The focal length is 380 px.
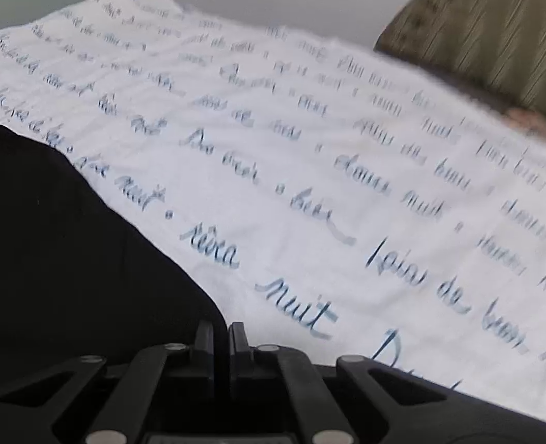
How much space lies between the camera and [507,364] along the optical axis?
0.156m

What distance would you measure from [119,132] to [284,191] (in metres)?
0.134

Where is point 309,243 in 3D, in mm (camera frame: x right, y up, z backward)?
(19, -11, -200)

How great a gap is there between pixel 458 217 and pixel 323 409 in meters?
0.212

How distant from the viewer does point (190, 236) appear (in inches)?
7.60

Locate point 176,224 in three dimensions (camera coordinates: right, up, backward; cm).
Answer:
(-5.1, -0.1, -19.8)

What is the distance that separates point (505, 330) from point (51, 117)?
1.175 ft

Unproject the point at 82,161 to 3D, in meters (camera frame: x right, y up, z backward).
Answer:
(-0.126, 0.042, -0.233)

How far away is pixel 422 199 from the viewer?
0.247 metres

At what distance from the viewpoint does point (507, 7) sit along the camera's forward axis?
1.852 feet

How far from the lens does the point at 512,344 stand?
166 mm

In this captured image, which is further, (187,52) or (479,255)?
(187,52)

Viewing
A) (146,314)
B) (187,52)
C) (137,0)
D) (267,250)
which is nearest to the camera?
(146,314)

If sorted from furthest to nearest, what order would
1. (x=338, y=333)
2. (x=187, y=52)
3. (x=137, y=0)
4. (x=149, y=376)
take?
(x=137, y=0) → (x=187, y=52) → (x=338, y=333) → (x=149, y=376)

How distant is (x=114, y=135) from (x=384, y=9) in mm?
729

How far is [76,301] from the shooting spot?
142 millimetres

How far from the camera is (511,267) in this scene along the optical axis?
210 millimetres

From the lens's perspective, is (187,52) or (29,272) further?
(187,52)

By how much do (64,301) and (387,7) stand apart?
0.854m

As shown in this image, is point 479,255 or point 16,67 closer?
point 479,255

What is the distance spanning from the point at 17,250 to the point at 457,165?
311 millimetres

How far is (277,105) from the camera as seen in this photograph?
321 mm

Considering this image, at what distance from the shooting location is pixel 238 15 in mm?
948
